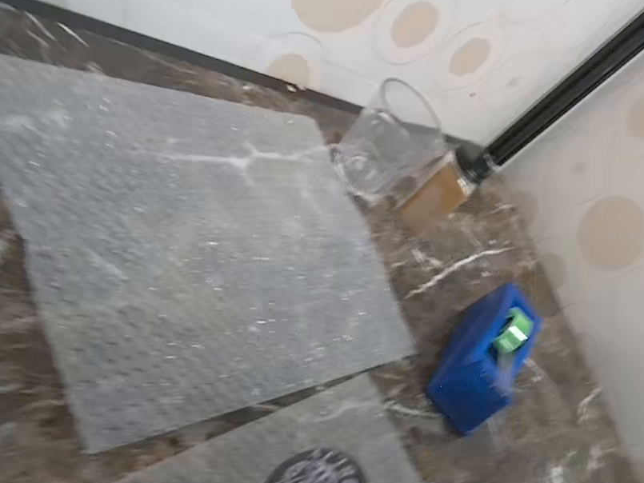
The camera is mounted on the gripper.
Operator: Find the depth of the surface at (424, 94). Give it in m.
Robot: ~0.752 meters
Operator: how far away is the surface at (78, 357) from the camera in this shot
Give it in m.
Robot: ~0.328 meters
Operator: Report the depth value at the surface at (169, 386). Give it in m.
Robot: ~0.349 meters
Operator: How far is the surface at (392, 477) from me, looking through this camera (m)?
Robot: ~0.412 meters
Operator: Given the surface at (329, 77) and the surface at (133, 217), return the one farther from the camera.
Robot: The surface at (329, 77)
